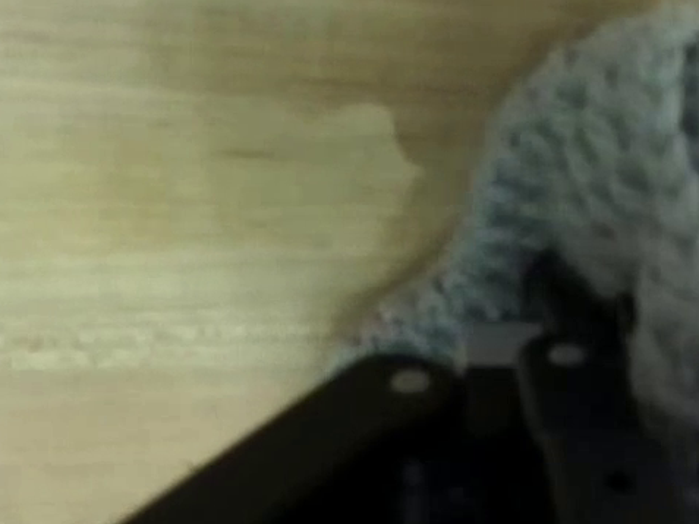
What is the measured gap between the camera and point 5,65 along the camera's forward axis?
144 millimetres

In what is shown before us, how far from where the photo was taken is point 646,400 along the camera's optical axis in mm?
119

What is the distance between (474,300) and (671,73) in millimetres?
45

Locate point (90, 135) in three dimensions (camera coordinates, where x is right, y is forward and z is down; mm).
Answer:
(-36, 152, -18)

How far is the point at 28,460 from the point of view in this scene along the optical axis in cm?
20.2

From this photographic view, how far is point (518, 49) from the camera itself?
14.2 centimetres

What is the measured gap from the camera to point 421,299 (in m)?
0.164

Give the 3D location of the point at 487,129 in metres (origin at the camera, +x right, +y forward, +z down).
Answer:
(0.020, 0.151, -0.019)

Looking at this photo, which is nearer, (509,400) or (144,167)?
(509,400)

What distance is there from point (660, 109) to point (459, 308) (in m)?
0.045

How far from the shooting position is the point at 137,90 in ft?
0.480

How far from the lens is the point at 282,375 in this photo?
0.187m

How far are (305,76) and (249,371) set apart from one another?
2.39 inches

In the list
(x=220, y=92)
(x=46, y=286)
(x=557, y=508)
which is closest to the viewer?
(x=557, y=508)

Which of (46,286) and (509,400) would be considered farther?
(46,286)

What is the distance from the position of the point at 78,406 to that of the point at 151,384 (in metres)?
0.014

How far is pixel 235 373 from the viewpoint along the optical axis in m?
0.186

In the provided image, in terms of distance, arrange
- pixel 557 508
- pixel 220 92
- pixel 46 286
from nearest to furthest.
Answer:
pixel 557 508 → pixel 220 92 → pixel 46 286

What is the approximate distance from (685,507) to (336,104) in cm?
7.7

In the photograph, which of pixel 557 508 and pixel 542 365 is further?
pixel 542 365

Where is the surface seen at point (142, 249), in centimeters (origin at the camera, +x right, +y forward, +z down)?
(-3.1, 16.7, -0.2)

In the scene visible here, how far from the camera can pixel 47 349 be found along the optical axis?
182mm
